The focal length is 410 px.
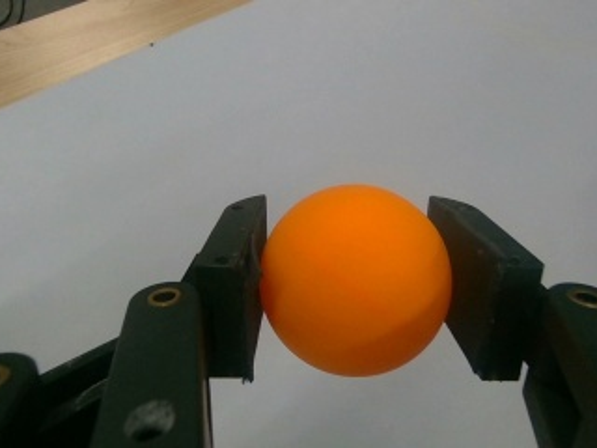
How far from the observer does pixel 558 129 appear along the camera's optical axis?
29.5 cm

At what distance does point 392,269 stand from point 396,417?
0.14 m

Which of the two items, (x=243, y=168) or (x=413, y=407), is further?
(x=243, y=168)

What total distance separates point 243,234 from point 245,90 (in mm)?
222

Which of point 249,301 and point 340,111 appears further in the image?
point 340,111

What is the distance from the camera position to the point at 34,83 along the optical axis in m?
0.30

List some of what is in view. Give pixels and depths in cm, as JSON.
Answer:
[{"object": "ball", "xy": [357, 279], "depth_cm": 7.9}]

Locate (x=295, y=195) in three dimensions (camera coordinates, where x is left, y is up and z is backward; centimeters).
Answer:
(0.2, 1.8, -24.7)

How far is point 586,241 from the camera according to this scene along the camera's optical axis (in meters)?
0.25

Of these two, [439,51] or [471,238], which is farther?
[439,51]

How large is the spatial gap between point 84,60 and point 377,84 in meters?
0.23

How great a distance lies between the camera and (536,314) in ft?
0.24

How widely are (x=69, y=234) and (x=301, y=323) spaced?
189 millimetres

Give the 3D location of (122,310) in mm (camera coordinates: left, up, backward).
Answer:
(89, -44, -205)

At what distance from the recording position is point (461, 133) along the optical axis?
284mm

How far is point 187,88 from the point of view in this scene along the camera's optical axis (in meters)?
0.28

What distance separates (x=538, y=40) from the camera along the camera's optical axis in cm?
34.5

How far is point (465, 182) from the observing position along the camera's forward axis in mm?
263
